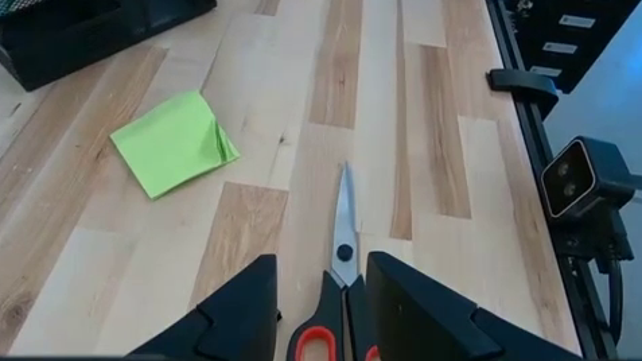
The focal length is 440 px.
To bring the scissors to the organizer @ (77, 4), should the robot move it toward the left or the right side of the image? -> Left
From the scissors, is the organizer @ (77, 4) down or up in the frame? -> Up
Which way does the scissors need to move relative to the camera to reach the organizer @ (77, 4), farther or closer? -> Farther
